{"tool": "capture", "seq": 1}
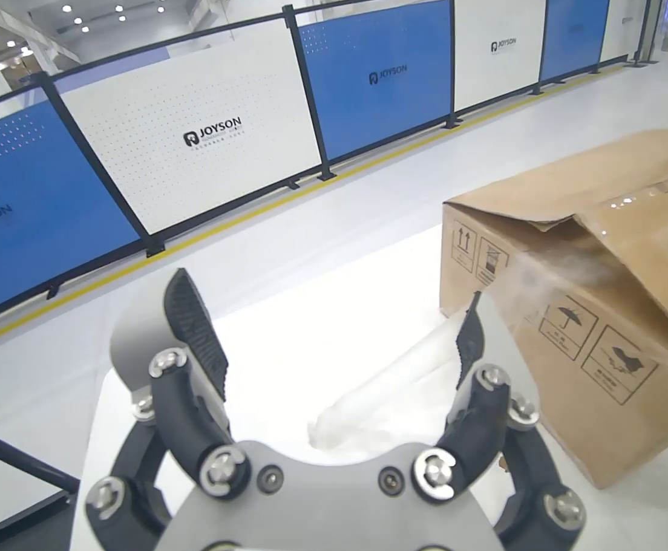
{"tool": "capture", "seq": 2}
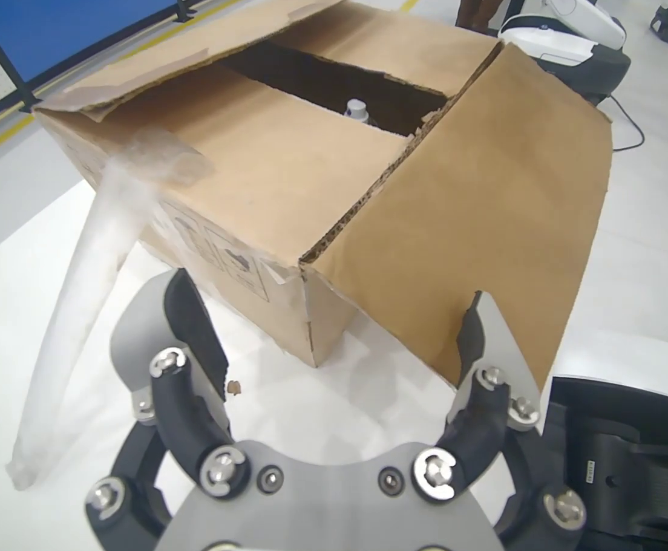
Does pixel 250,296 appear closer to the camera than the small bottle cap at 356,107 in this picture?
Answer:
Yes.
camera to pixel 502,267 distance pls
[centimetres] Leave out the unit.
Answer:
15.5
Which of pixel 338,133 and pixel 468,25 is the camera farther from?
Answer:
pixel 468,25
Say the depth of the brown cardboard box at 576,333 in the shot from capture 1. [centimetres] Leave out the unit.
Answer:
19.3
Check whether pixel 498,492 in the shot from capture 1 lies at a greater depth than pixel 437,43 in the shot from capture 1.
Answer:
No.
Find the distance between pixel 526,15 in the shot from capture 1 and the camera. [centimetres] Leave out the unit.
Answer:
255.0
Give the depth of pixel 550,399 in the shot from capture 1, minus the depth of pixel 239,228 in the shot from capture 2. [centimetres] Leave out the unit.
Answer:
10.8
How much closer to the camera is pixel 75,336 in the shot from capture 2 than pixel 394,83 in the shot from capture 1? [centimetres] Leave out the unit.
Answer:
216.5
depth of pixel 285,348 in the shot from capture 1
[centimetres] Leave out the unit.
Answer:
39.7
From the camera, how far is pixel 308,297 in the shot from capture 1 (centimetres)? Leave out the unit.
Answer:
46.7
